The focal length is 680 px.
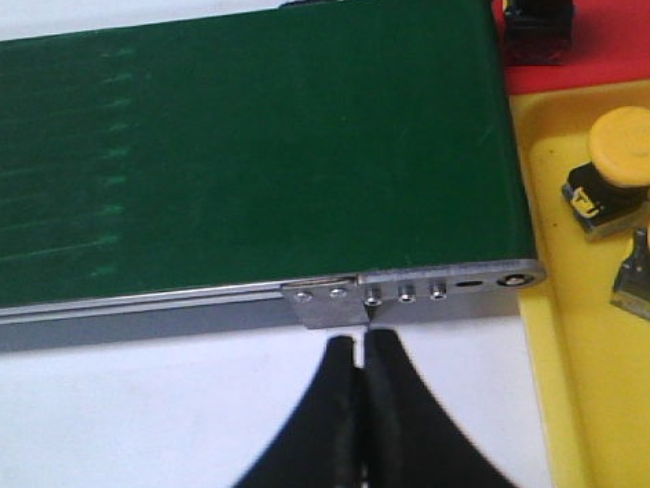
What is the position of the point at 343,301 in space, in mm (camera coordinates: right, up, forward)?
(9, -26, 311)

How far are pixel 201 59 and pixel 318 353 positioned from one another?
6.33 inches

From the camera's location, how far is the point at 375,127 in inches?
12.37

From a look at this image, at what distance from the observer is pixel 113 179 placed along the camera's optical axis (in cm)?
32.4

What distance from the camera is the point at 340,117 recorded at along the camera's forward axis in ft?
1.04

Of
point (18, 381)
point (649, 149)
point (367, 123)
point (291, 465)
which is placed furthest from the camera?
point (18, 381)

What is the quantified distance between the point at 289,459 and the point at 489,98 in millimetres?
264

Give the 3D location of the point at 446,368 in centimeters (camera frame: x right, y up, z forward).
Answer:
(6.1, -6.2, 34.1)

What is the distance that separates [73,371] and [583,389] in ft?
0.85

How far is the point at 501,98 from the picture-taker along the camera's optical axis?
12.32 inches

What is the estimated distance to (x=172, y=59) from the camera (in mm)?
343

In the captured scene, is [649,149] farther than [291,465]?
Yes

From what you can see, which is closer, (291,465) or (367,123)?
(291,465)

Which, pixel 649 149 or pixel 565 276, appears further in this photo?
pixel 565 276

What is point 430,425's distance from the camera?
3.28 inches

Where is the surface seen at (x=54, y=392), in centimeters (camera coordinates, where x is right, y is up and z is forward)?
(-14.0, -7.6, 36.7)

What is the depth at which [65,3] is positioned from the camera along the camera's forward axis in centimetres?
46.1

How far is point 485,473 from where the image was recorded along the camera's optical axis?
7.3cm

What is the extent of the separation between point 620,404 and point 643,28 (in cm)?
21.8

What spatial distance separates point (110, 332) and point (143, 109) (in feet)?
0.40

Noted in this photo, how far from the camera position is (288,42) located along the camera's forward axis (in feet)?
1.11

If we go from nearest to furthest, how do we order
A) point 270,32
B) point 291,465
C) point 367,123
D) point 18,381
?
point 291,465, point 367,123, point 270,32, point 18,381
